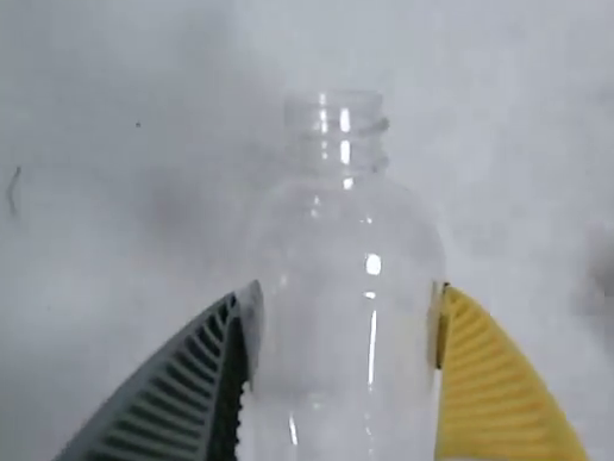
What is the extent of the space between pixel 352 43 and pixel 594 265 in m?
0.10

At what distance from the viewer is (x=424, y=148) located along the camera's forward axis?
0.17 meters

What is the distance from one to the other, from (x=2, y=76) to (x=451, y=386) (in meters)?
0.17

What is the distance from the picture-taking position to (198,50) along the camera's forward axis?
6.87 inches

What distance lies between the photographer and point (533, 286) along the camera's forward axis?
6.74 inches

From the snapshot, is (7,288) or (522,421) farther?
(7,288)

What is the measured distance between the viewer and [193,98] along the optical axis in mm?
176

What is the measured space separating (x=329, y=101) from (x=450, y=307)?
78 mm

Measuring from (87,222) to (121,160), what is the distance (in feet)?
0.08

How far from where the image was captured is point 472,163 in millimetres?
170

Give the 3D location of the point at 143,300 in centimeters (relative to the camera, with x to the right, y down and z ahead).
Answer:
(-5.4, 2.3, 18.1)

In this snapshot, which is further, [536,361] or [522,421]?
[536,361]

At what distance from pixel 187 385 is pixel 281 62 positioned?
0.11 m

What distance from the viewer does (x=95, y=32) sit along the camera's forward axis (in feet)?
0.58

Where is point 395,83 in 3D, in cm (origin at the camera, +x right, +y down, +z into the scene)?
(2.8, -4.7, 17.0)

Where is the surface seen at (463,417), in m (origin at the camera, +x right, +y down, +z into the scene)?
(0.027, 0.032, 0.093)

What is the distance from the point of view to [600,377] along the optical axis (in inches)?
6.74

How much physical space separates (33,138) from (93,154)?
0.02 metres

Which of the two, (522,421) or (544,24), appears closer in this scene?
(522,421)

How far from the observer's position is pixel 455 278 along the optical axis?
0.17 m

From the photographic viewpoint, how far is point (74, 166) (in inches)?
7.08
